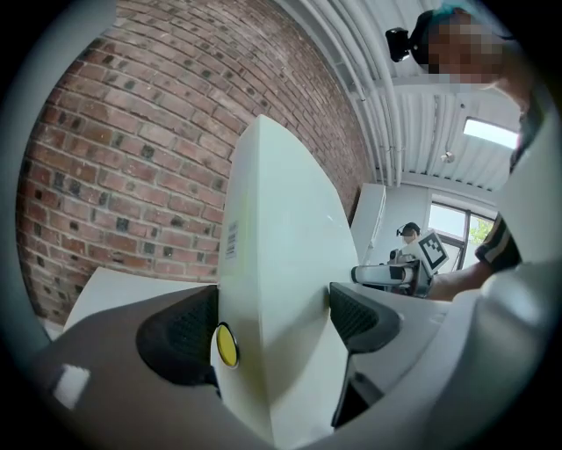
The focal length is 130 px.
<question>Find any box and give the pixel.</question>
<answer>(277, 289)</answer>
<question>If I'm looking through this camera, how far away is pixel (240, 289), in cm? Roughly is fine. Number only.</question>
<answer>7</answer>
